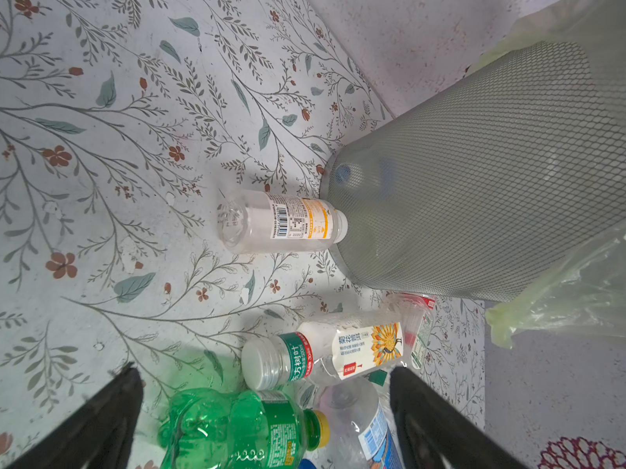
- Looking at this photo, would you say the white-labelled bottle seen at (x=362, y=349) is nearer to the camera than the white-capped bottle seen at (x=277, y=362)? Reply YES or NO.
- NO
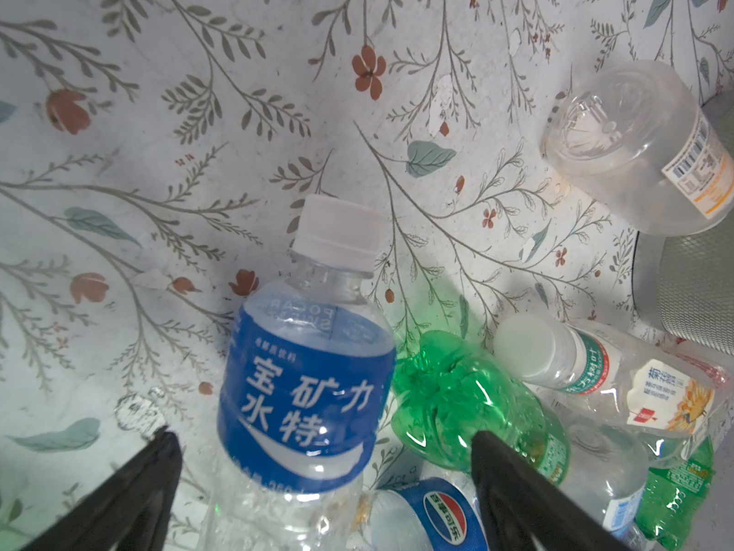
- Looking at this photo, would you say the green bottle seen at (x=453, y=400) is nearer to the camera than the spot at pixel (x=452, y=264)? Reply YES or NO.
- YES
